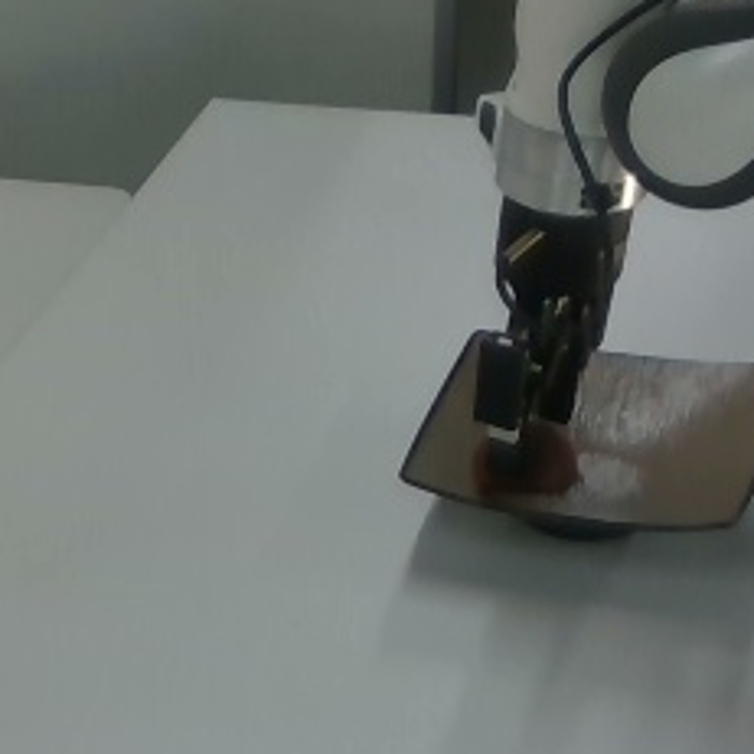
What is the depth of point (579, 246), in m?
1.138
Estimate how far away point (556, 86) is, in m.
1.084
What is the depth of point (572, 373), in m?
1.260
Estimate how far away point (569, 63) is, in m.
1.070
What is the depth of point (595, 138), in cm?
109.0
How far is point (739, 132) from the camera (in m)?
0.961
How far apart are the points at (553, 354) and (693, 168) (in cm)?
22.0
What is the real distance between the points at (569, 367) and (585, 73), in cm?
23.1
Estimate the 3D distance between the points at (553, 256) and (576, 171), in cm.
5.7
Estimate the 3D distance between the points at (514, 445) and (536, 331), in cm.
7.9
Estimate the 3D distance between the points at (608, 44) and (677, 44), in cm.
9.9
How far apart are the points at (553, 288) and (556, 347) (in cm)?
4.4
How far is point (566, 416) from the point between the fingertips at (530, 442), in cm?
3.4
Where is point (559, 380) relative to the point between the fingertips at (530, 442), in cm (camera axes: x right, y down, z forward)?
1.9, -4.0, 0.2
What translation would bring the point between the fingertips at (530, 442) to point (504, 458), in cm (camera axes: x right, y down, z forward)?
-2.4, 1.4, -3.8
